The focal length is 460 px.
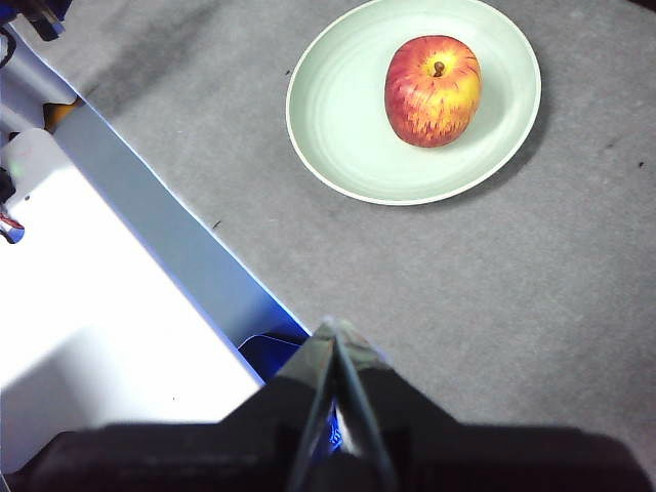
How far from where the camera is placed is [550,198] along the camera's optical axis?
34.2 centimetres

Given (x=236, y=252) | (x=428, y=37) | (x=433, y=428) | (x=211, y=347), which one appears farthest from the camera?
(x=236, y=252)

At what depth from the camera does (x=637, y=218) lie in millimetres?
324

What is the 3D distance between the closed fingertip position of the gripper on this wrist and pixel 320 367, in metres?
0.03

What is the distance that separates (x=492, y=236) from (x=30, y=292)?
0.39 metres

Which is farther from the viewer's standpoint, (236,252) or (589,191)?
(236,252)

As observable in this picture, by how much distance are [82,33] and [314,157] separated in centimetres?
33.0

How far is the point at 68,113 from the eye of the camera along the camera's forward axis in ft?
4.93

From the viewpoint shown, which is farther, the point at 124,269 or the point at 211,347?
the point at 124,269

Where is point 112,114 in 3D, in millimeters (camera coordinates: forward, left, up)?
(459, 221, 129)

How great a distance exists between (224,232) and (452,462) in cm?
35.4

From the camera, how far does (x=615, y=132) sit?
0.35m

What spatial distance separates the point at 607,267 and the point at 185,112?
0.38m

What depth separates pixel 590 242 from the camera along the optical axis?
0.33 meters

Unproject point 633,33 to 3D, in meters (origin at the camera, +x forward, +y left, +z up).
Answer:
(0.371, -0.239, 0.170)

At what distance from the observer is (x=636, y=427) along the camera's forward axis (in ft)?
0.93

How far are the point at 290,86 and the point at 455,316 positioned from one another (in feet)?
0.75

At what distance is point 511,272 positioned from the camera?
0.33 metres

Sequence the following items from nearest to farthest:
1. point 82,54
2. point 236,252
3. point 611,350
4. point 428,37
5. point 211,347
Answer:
point 611,350 → point 428,37 → point 211,347 → point 236,252 → point 82,54

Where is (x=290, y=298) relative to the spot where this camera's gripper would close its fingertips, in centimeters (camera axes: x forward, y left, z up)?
(22.4, 3.5, -1.6)

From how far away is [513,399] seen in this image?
303 millimetres

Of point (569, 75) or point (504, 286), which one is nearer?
point (504, 286)

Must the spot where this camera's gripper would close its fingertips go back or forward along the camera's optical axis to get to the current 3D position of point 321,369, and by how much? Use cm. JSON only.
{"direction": "back", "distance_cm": 3.2}

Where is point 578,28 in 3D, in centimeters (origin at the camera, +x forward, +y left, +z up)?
(38.3, -20.0, 17.9)

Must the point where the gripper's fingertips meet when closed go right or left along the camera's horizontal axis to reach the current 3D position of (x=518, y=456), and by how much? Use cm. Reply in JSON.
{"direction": "right", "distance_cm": 2.1}

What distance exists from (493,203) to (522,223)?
26 mm

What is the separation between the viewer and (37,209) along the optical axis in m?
0.43
